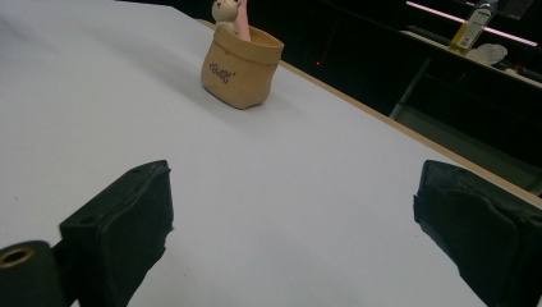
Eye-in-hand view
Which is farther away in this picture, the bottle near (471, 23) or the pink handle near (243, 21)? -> bottle
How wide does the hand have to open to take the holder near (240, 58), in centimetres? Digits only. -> 8
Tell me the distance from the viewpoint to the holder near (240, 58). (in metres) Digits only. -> 0.29
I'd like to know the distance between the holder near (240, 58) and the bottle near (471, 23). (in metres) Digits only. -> 1.17
